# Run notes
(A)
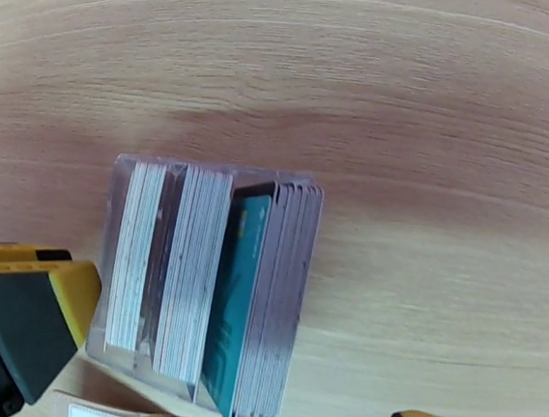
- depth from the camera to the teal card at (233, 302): 149 millimetres
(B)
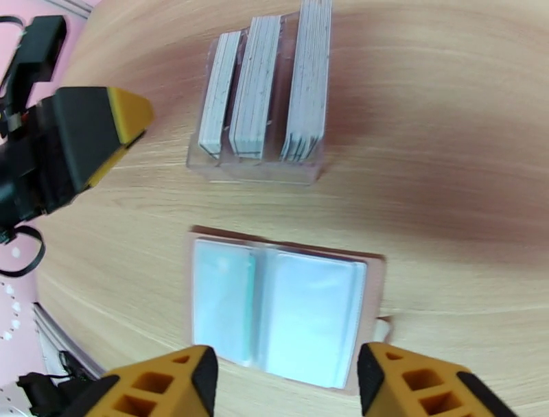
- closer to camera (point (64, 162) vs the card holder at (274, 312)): point (64, 162)
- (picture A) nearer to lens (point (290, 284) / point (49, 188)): point (290, 284)
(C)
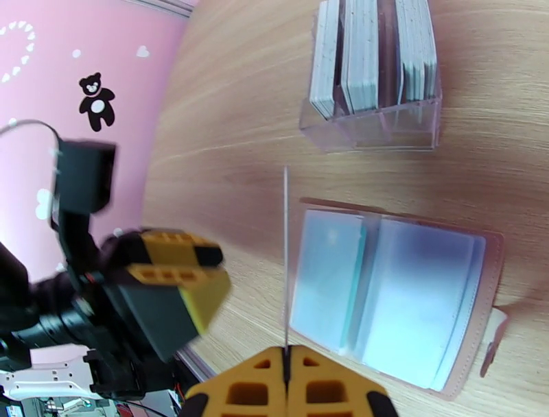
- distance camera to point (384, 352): 166 millimetres
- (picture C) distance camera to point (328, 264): 205 millimetres
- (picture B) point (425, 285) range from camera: 168 millimetres
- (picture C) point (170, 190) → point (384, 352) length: 401 millimetres
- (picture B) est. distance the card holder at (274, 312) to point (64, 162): 173 millimetres
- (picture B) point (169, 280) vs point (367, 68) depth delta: 62 millimetres
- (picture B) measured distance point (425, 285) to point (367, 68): 159 millimetres
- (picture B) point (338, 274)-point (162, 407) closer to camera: point (162, 407)
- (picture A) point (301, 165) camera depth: 220 millimetres
